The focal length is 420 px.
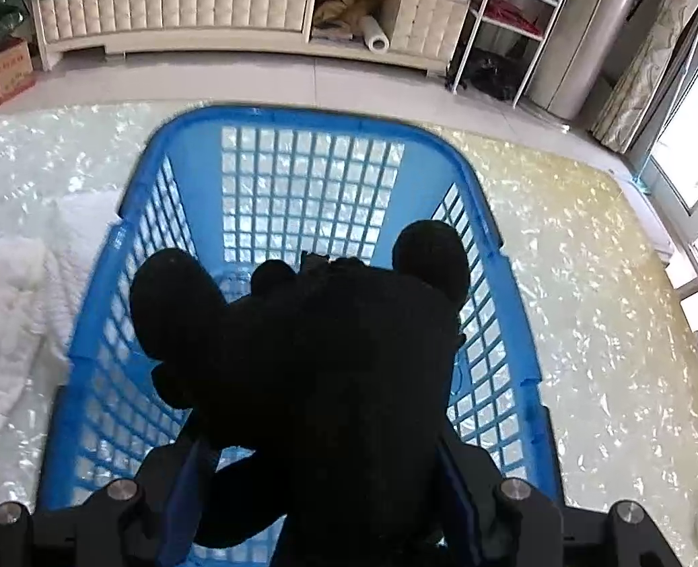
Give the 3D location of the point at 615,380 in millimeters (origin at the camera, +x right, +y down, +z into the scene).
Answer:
(246, 84, 313)

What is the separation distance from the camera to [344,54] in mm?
1422

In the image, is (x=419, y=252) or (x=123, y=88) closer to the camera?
(x=419, y=252)

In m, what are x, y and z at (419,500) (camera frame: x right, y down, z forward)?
(0.014, 0.042, 0.072)

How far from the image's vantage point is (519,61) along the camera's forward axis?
1.525 meters

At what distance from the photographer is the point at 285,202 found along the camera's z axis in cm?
26.0

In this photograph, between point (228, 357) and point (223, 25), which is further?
point (223, 25)

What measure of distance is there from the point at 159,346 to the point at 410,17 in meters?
1.618

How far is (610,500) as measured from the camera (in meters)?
0.244

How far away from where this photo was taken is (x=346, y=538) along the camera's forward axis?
6.5 centimetres

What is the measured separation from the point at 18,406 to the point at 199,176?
202mm

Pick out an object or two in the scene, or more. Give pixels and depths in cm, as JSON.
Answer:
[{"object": "cream sideboard", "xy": [209, 9], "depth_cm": 119.6}, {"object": "pearly desk", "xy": [586, 282], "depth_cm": 37.8}, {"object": "open blue basket", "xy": [310, 127], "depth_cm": 22.3}]

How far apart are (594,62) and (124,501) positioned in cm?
195.3

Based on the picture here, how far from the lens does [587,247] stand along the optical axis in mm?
412

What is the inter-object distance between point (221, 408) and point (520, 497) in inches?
2.54

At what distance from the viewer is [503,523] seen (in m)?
0.063

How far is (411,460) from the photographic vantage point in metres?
0.074

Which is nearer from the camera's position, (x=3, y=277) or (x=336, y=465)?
(x=336, y=465)
